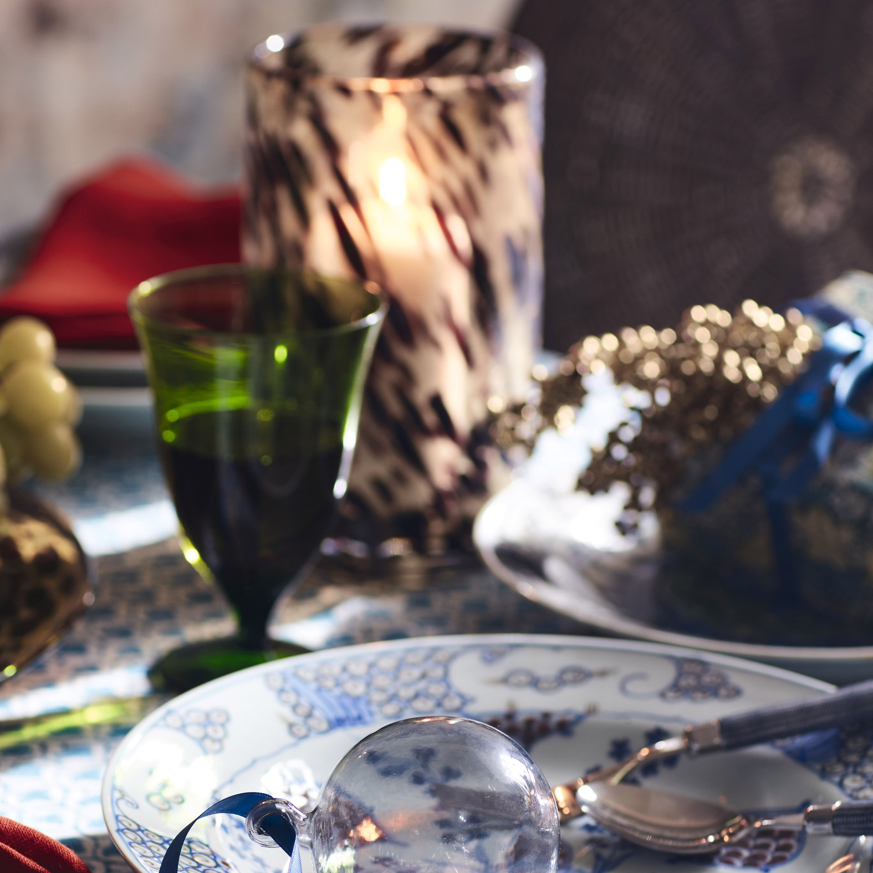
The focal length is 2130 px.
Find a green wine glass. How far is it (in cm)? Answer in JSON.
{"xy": [250, 433], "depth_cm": 71.5}
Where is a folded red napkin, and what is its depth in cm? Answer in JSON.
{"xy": [115, 251], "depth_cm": 105.3}
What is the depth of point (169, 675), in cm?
74.4
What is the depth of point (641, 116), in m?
1.257
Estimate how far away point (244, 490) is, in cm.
72.1
